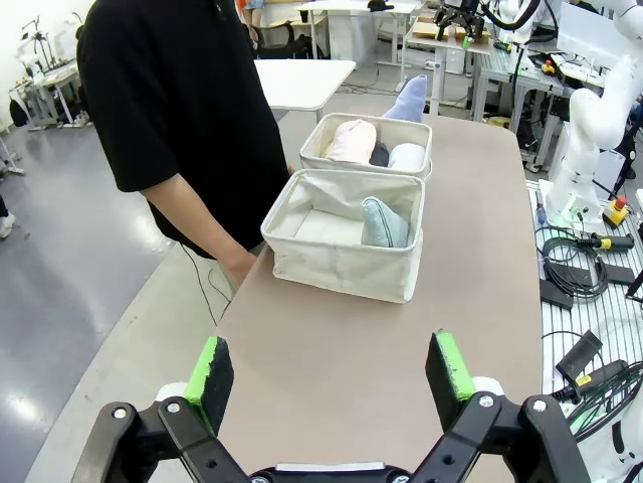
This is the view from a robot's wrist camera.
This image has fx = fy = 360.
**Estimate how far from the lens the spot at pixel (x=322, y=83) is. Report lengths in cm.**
I'd say 145.1 cm.

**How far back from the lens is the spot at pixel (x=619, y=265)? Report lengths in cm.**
Its depth is about 82.9 cm.

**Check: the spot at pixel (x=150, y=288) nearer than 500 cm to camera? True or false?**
True.

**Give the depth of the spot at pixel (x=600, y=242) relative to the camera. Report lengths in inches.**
Approximately 33.8 in.

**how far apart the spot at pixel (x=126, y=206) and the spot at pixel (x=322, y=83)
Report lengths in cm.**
Straight line: 177.9 cm.

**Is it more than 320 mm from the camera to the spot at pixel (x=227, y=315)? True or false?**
True.

